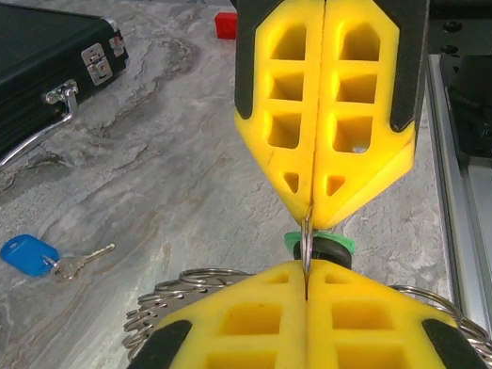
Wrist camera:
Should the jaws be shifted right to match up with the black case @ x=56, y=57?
No.
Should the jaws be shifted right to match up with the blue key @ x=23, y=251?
No.
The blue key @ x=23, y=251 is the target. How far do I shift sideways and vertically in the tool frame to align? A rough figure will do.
It's 20 centimetres left and 11 centimetres down in the gripper's frame.
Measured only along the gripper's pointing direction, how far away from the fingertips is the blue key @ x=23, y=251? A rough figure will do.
Close to 13 centimetres.
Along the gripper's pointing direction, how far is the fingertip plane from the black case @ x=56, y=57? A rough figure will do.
Around 29 centimetres forward.
